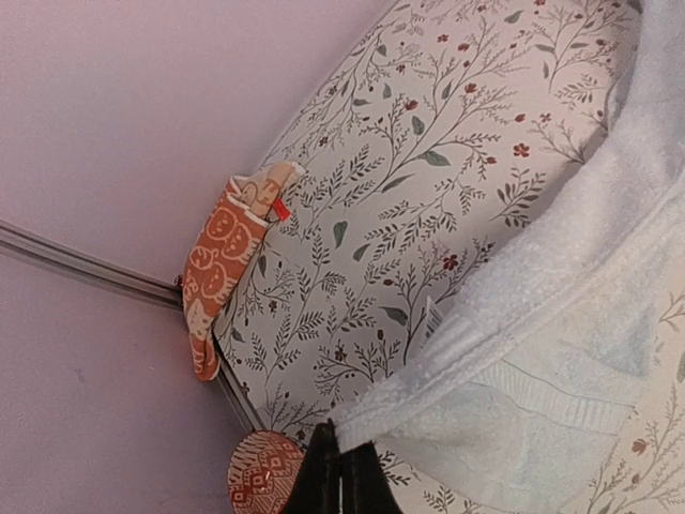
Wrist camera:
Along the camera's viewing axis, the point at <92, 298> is 0.440 m out.
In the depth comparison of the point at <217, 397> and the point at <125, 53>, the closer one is the point at <125, 53>.
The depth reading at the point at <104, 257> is 0.480 m.
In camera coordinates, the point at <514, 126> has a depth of 0.317 m.
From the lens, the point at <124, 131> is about 0.407 m away.
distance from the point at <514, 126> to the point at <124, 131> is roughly 0.465 m
